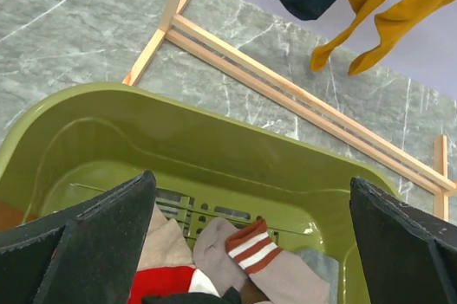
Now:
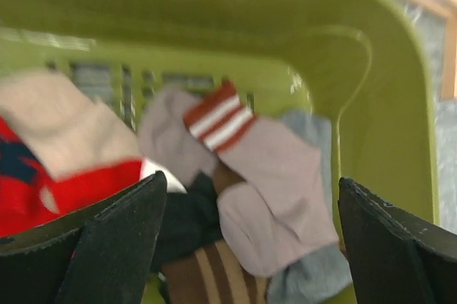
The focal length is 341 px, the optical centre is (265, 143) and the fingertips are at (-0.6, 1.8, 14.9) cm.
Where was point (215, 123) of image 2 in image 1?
[249, 250]
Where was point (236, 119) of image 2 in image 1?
[264, 248]
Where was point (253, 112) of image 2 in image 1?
[277, 246]
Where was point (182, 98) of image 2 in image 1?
[227, 227]
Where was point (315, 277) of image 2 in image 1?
out of view
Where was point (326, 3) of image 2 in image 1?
[338, 173]
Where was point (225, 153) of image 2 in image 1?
[254, 274]
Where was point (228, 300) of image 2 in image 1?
out of view
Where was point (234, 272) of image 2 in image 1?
out of view
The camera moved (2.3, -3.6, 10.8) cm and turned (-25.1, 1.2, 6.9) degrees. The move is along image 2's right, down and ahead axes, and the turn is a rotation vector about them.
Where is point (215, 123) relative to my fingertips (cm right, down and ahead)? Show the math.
Match in image 1: (249, 250)
Lens distortion: small
With the camera's turn undone = (249, 250) rotated by (25.1, -1.2, -6.9) degrees = (246, 99)
Shift in x = 246 − 215 = 31 px
Pixels from centre = 246 − 265 = -19 px
Depth = (focal length × move right − pixels from centre × move ahead) / shift = (341 × 2.3 − (-19) × 10.8) / 31 = (784.3 − (-205.2)) / 31 = 989.5 / 31 = 31.9 cm
Right of the camera = (x − centre x) × depth / focal length = (215 − 265) × 31.9 / 341 = -4.7 cm
Down from the camera = (y − centre y) × depth / focal length = (123 − 143) × 31.9 / 341 = -1.9 cm
From the fingertips = (right, down, depth) − fingertips = (-4.7, -1.9, 31.9) − (-0.6, 1.8, 14.9) = (-4.1, -3.7, 17.0) cm
Is that point where the fingertips would close? no
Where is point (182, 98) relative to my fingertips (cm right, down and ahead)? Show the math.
Match in image 1: (227, 227)
Lens distortion: small
With the camera's turn undone = (227, 227) rotated by (25.1, -1.2, -6.9) degrees = (221, 80)
Shift in x = 221 − 182 = 39 px
Pixels from centre = 221 − 265 = -44 px
Depth = (focal length × move right − pixels from centre × move ahead) / shift = (341 × 2.3 − (-44) × 10.8) / 39 = (784.3 − (-475.2)) / 39 = 1259.5 / 39 = 32.3 cm
Right of the camera = (x − centre x) × depth / focal length = (182 − 265) × 32.3 / 341 = -7.9 cm
Down from the camera = (y − centre y) × depth / focal length = (98 − 143) × 32.3 / 341 = -4.3 cm
From the fingertips = (right, down, depth) − fingertips = (-7.9, -4.3, 32.3) − (-0.6, 1.8, 14.9) = (-7.3, -6.1, 17.4) cm
Is that point where the fingertips would close? no
